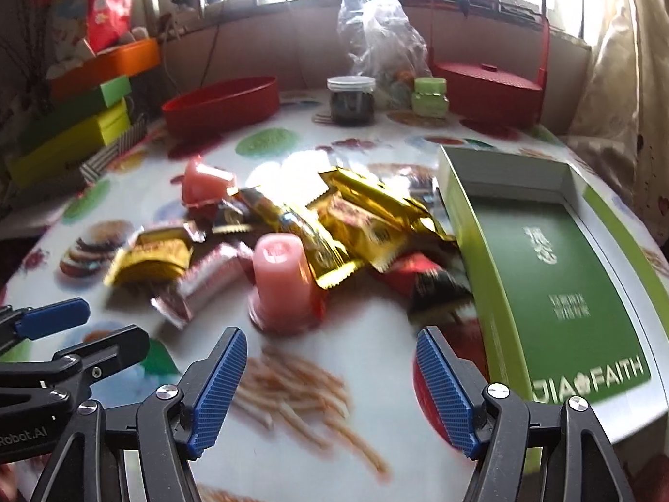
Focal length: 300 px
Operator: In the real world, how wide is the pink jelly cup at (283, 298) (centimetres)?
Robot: 3.2
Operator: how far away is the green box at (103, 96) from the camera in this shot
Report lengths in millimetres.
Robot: 336
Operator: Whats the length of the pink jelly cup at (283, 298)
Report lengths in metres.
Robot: 0.055
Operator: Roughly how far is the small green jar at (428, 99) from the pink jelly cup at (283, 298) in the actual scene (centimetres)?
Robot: 37.2
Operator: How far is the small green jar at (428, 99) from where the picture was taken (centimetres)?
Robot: 37.4
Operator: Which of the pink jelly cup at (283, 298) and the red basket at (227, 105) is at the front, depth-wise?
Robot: pink jelly cup
